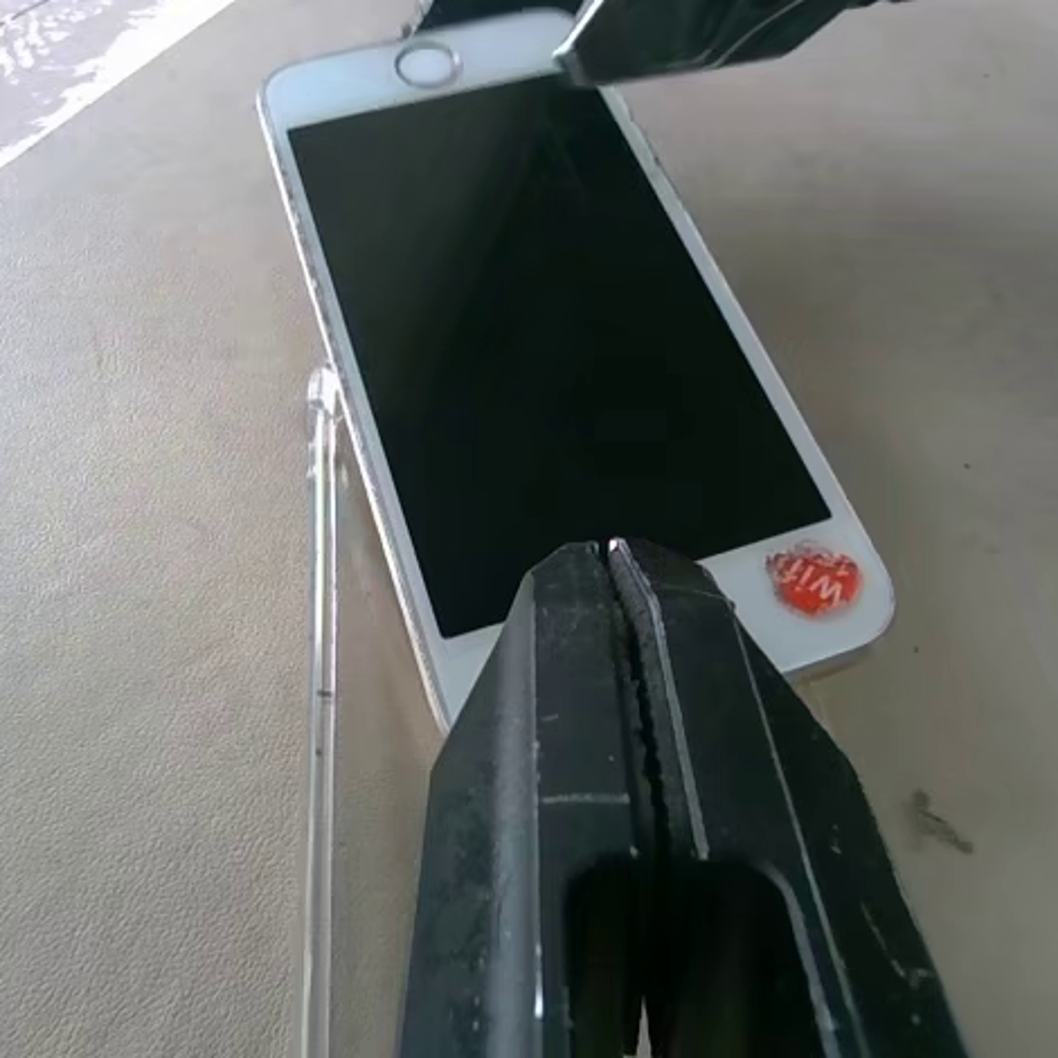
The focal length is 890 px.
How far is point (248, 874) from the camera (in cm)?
9.4
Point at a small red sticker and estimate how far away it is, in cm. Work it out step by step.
Pixel: (816, 579)
Edge pixels: (776, 594), (857, 565)
Apparent size = √((857 - 776)² + (594 - 565)²) = 86 px
True size ≈ 1.1 cm
Depth = focal length × true size / apparent size = 890 × 1.1 / 86 = 11.4 cm
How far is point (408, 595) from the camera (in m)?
0.110
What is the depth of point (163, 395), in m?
0.132
